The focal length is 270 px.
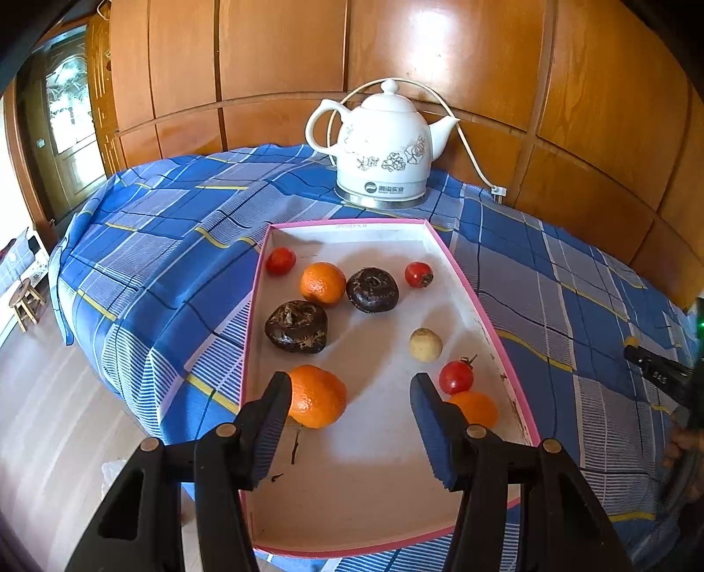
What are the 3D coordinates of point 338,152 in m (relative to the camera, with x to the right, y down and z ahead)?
(-0.017, -0.234, 0.363)

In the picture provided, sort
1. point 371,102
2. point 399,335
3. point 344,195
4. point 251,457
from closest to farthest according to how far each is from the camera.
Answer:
point 251,457 < point 399,335 < point 371,102 < point 344,195

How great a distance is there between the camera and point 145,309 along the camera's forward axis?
220mm

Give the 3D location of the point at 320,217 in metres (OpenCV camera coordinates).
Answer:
(-0.040, -0.122, 0.357)

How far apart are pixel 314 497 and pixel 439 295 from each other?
0.21 metres

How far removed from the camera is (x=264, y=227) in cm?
31.1

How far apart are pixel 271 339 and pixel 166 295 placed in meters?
0.15

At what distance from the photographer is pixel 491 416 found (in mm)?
148

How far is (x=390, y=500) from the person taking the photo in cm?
13.5

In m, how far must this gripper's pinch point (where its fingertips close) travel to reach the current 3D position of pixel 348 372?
0.07

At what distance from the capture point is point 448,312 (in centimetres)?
24.3

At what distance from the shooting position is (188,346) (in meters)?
0.20

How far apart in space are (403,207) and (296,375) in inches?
12.62

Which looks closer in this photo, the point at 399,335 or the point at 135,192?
the point at 399,335

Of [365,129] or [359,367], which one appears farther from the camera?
[365,129]

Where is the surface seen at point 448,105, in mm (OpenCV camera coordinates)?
(189, -386, 388)

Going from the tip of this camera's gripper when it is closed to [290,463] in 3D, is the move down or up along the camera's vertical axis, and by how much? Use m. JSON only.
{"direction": "down", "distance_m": 0.067}

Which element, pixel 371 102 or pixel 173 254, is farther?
pixel 371 102

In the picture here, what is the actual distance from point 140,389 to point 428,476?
238mm

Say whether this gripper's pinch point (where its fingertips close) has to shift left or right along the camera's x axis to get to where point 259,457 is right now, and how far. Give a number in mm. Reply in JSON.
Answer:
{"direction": "left", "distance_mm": 28}

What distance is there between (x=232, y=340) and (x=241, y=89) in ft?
2.20

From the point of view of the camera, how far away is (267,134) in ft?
1.88

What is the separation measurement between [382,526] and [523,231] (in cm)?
46.3

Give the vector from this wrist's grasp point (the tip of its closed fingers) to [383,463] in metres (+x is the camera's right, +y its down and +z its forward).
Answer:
(0.022, 0.067, 0.023)

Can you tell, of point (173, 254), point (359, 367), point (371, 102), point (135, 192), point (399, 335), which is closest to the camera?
point (359, 367)

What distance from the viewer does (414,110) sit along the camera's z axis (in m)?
0.31

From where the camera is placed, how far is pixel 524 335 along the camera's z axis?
0.757 feet
